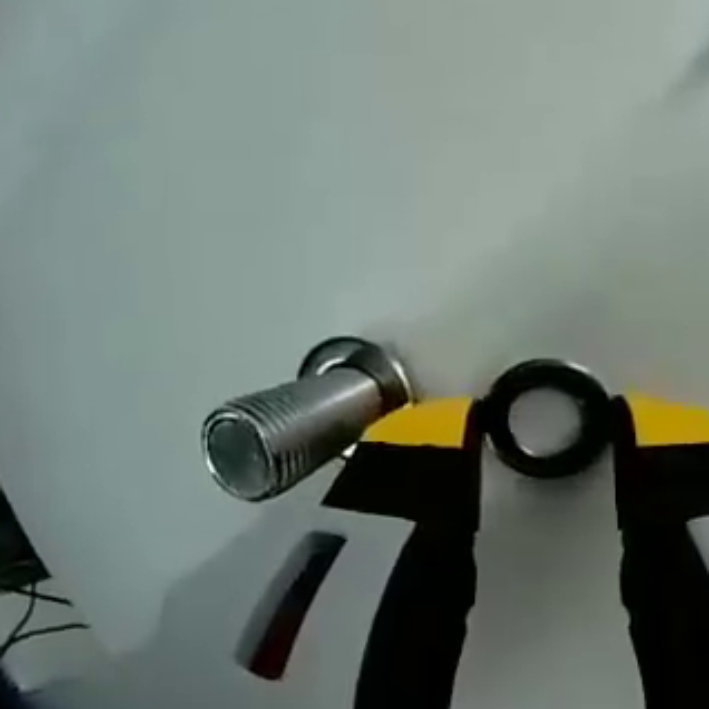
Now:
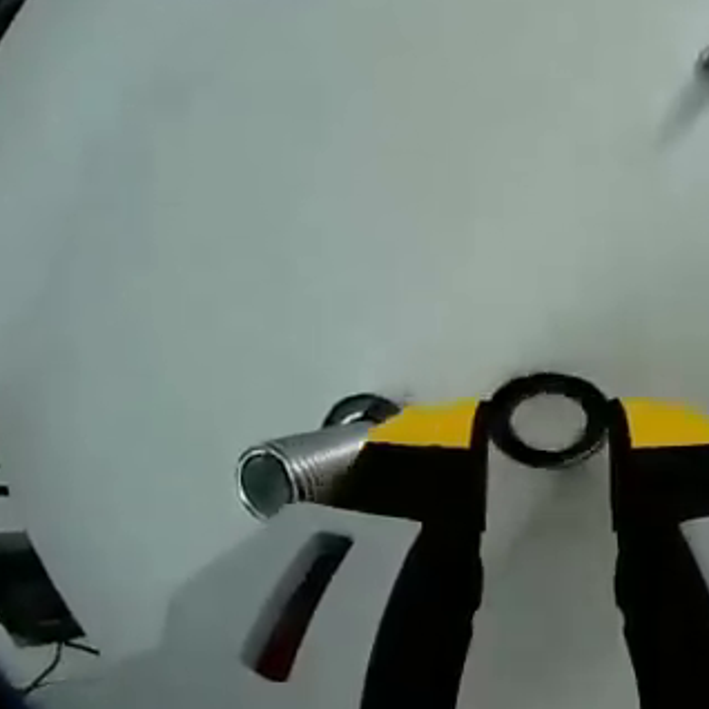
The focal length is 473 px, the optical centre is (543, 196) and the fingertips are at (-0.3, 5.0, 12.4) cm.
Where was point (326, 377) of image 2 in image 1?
[307, 324]
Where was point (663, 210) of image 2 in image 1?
[687, 156]
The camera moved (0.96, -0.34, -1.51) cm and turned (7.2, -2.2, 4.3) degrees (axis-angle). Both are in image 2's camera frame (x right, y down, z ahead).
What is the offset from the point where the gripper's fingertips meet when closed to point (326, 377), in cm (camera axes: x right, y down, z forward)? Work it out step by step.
In image 1: (307, 324)
Lens distortion: too large to triangulate
Depth ≈ 14.2 cm
Right of the camera ≈ -7.5 cm
Down from the camera ≈ 6.2 cm
From the fingertips = (right, down, depth) − fingertips = (-7.5, 6.2, 14.2) − (-0.3, 5.0, 12.4) = (-7.2, 1.2, 1.8) cm
If I closed now, would that point be between the fingertips? no
